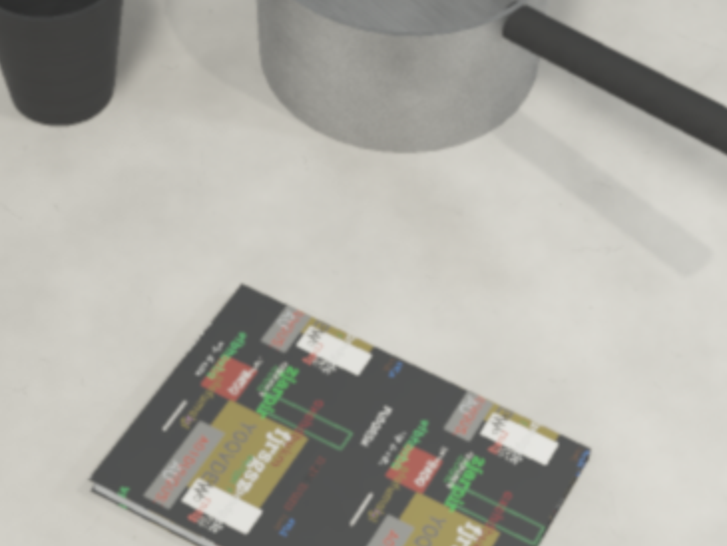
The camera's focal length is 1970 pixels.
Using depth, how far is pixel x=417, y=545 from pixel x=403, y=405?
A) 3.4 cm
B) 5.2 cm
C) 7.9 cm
C
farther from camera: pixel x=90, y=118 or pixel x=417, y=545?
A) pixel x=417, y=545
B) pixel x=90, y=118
B
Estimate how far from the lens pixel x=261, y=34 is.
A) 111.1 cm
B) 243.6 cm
A
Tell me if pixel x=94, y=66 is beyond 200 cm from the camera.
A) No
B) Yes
A
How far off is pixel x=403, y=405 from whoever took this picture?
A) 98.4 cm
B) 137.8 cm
A
